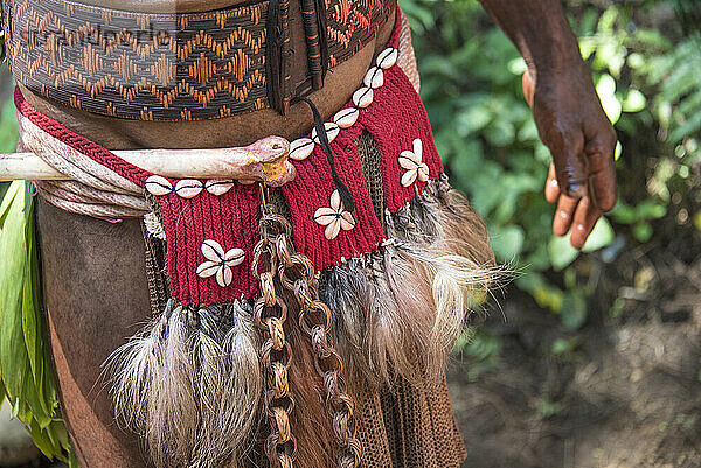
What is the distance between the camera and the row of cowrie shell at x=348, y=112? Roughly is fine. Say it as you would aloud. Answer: One hundred nine centimetres.
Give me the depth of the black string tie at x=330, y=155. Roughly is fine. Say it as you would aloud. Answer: One hundred six centimetres.
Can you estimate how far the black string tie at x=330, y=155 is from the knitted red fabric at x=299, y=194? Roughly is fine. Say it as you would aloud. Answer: Four centimetres.
